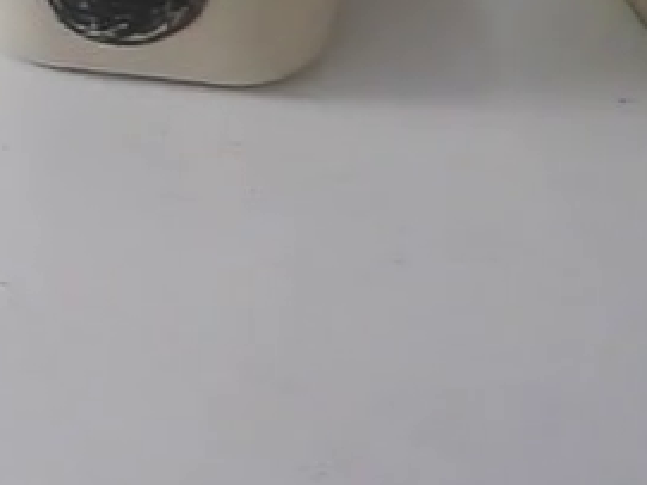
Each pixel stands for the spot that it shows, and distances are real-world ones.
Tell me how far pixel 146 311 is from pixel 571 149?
0.671 feet

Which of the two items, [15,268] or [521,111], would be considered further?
[521,111]

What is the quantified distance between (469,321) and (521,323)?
0.017m

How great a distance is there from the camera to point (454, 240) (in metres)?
0.431

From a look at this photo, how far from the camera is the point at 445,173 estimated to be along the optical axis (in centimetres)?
46.6

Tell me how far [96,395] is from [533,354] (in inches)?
5.54

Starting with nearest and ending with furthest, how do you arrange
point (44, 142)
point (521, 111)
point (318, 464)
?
point (318, 464) → point (44, 142) → point (521, 111)

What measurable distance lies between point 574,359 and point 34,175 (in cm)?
20.0

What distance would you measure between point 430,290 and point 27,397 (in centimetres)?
14.4

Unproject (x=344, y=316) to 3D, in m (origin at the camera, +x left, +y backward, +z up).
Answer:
(-0.007, -0.387, -0.024)

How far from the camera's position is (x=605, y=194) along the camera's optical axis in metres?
0.469

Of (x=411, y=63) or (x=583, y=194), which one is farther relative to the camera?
(x=411, y=63)

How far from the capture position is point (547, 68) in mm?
546

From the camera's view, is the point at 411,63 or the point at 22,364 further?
the point at 411,63

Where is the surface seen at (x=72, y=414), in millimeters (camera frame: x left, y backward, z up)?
(72, -332, -50)

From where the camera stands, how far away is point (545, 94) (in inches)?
20.77

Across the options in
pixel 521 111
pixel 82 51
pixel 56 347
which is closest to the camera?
pixel 56 347

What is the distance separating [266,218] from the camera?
425mm

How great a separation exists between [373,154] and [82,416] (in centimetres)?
18.6

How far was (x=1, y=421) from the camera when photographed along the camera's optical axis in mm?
325

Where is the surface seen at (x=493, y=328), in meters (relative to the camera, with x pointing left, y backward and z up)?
(-0.055, -0.394, -0.028)

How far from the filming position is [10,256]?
38.6 centimetres

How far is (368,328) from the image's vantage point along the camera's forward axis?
38.4cm
